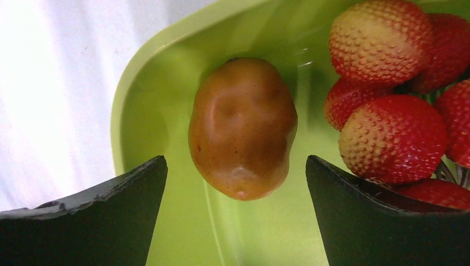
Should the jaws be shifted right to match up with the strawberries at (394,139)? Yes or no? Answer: Yes
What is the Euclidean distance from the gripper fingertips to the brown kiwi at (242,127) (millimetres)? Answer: 32
